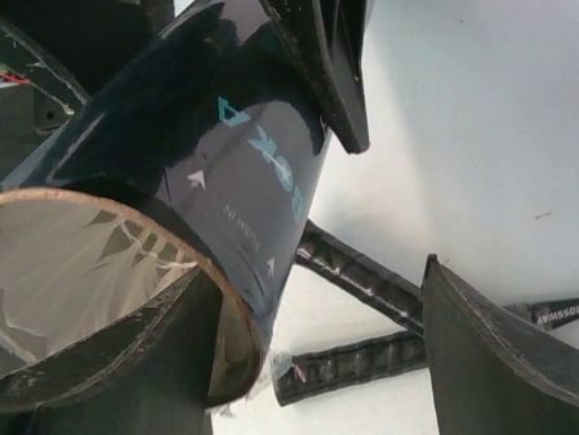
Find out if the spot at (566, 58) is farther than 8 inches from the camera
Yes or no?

Yes.

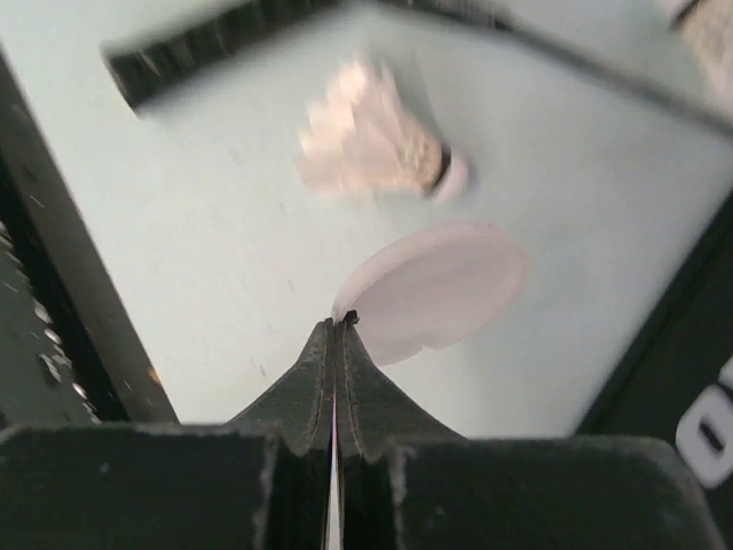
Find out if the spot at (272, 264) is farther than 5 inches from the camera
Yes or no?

Yes.

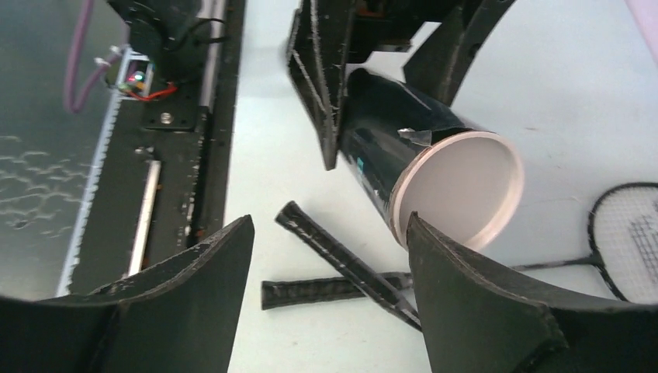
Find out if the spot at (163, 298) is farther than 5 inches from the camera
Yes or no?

No.

